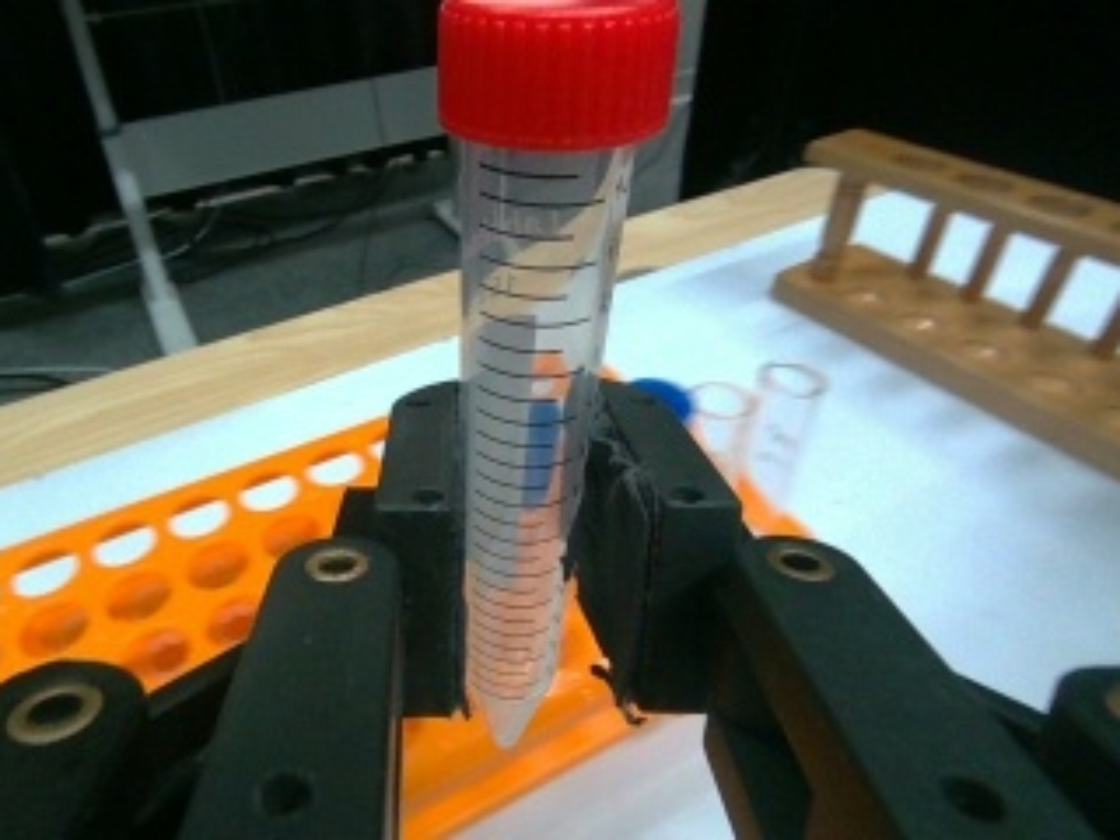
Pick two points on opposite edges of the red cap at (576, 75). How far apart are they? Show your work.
Physical span ≈ 1.9 cm
Edge pixels: (439, 75), (670, 75)
Span in the image = 670 - 439 = 231 px
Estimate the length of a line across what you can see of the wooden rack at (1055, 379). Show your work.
Physical span ≈ 9.0 cm
Edge pixels: (980, 399), (1043, 184)
Span in the image = √((1043 - 980)² + (399 - 184)²) = 224 px
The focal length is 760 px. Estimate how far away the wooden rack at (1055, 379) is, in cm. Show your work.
Depth = focal length × physical span / span in the image = 760 × 9.0 / 224 = 30.5 cm
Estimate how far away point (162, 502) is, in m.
0.238
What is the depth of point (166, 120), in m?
1.489
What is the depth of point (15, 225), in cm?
140.3
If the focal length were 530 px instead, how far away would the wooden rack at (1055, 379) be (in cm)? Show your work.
Depth = focal length × physical span / span in the image = 530 × 9.0 / 224 = 21.3 cm
